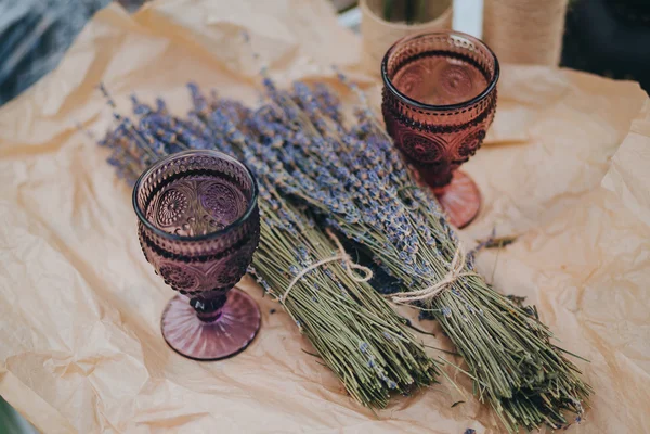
What distance separates the dried lavender bundle located at (293, 260) from the camera, in centimeters? No need to be exact.
The camera is 85 centimetres from the dried lavender bundle located at (293, 260).
Length of the straight line joining the dried lavender bundle located at (293, 260) and the knotted twine located at (332, 259), in centimeters? No need to be exact.
Somewhere around 3 centimetres.
Let me know the depth of the textured glass rim located at (206, 234). Use centimeters. No need to be exact.
About 77 centimetres from the camera.
What is the direct line distance between the vintage glass goblet located at (200, 249) and the surface at (80, 284), in centimeters? No need to be exact.
Estimated: 16 centimetres.
From this vantage point, how far off is the surface at (521, 211), in centimeters? No need to be exact.
Roughly 97 centimetres from the viewpoint.
